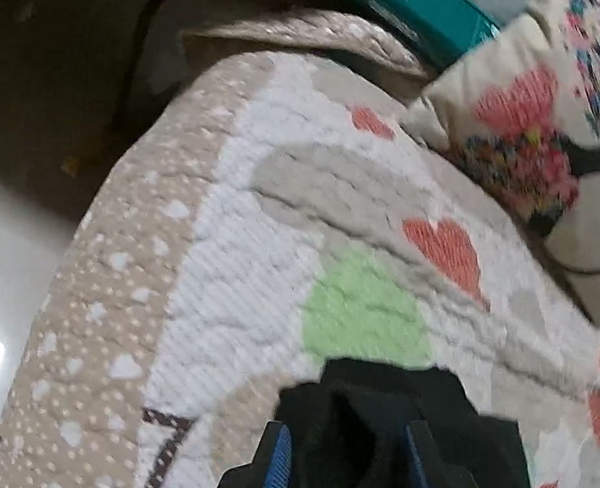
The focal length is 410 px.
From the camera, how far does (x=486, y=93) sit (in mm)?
330

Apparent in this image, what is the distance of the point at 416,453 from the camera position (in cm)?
9.1

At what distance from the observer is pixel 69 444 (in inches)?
5.79

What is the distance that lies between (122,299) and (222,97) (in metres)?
0.165

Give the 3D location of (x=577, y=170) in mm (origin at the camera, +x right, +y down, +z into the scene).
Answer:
(265, -86, 330)

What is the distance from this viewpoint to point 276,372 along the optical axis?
190 mm

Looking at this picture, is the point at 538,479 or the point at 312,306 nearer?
the point at 312,306

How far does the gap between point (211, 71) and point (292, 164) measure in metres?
0.128

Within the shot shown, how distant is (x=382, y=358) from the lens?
22.7cm

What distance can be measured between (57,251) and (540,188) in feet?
1.912

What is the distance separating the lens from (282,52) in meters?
0.332

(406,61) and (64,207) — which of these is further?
(64,207)

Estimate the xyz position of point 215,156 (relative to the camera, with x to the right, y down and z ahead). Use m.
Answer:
(-0.053, -0.055, 0.248)

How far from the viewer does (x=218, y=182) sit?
23.7 cm

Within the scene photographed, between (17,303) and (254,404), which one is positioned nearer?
(254,404)

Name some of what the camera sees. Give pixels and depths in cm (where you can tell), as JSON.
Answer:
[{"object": "teal box", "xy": [416, 6], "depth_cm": 35.5}, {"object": "floral cushion", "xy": [582, 145], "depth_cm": 32.0}, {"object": "black pants", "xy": [363, 437]}]

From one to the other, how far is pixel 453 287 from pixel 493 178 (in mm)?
153

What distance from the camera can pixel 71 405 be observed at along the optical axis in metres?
0.158
